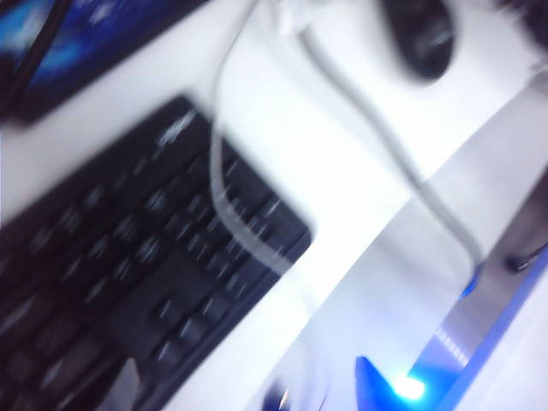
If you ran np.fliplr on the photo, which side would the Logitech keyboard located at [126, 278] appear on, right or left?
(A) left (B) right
(B)
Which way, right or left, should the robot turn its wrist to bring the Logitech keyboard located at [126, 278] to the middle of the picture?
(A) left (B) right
(A)
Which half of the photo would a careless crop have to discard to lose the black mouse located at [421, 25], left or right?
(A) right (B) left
(A)
